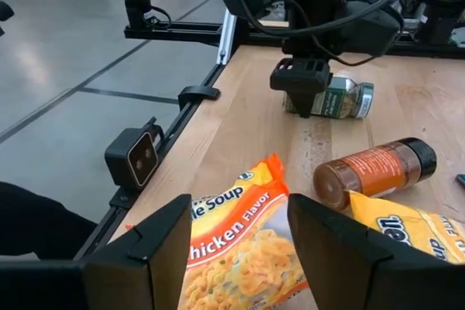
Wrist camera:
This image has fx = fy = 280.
<question>In a nearest-first ordering of the green-lidded jar at (344, 102) and the yellow packet at (447, 238) by distance from the camera, would placing the yellow packet at (447, 238) first be correct or wrong?
1: wrong
2: correct</question>
<answer>2</answer>
<question>In pixel coordinates where y counts downward from the top row, which of the green-lidded jar at (344, 102) or the yellow packet at (447, 238) has the larger y value?
1: the green-lidded jar
2: the yellow packet</question>
<answer>2</answer>
<question>Which way should the camera turn, left or right, for the yellow packet at (447, 238) to still be visible after whatever is at the centre of the current view has left the frame?
1: left
2: right</question>
<answer>2</answer>
